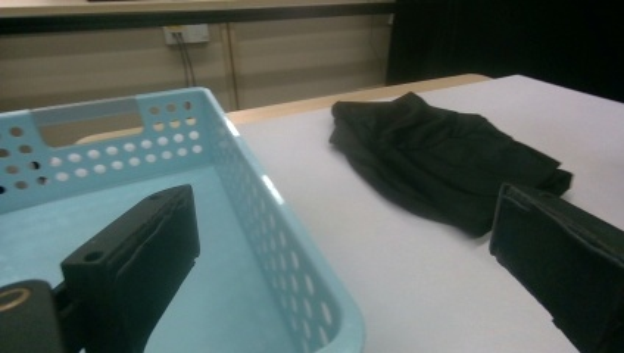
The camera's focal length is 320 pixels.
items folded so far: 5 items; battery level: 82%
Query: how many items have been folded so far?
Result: 5 items have been folded so far.
Query: What's the camera depth reading for the spot at column 96, row 47?
Result: Roughly 117.6 cm.
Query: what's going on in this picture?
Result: a gripper is held over a light blue plastic basket on a pale tabletop, with a crumpled piece of dark fabric lying beside it.
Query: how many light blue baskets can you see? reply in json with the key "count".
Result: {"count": 1}
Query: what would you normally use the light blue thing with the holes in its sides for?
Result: it's normally used for holding, storing or carrying things like laundry or household items.
Query: Which is the more distant of the spot seen at column 442, row 158 and the basket wall seen at column 243, row 155?
Result: The spot seen at column 442, row 158.
Query: Distance of the spot seen at column 442, row 158 relative to the spot at column 122, row 266?
Result: Roughly 31.8 cm.
